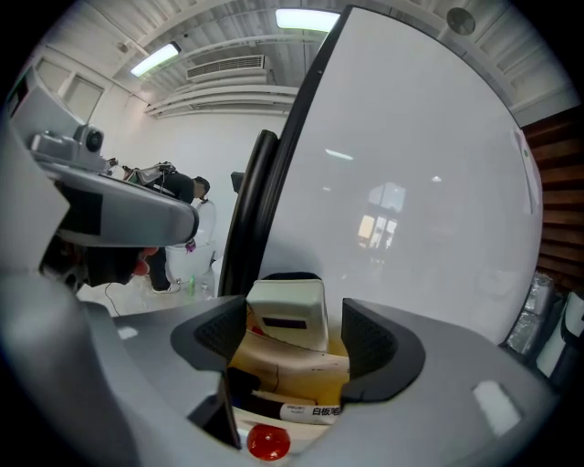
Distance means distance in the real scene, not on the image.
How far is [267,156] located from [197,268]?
2.027 meters

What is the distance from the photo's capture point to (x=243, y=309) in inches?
3.00

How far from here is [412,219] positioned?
116mm

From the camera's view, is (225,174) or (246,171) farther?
(225,174)

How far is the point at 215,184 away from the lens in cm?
188.7

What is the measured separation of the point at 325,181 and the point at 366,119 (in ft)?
0.277

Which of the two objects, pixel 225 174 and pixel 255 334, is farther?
pixel 225 174

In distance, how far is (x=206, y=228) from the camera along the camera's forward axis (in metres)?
1.757

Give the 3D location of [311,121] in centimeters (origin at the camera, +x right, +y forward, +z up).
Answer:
(1.8, 11.7, 10.9)

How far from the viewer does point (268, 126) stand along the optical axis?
174.0cm

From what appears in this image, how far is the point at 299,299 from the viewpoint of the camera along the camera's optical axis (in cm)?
7.1

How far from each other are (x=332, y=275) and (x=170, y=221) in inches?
5.32

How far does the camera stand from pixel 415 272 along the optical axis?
120mm

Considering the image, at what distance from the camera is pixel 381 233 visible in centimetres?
12.1

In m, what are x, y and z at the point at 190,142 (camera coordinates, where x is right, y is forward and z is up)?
(-1.832, 1.854, 1.560)

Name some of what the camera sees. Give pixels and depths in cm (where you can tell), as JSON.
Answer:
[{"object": "eraser", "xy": [290, 315]}, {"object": "white marker", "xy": [316, 412]}, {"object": "whiteboard", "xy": [410, 182], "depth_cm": 11.3}, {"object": "tan tray", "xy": [274, 367]}]

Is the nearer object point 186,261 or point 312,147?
point 312,147

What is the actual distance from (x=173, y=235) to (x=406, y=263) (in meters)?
0.199
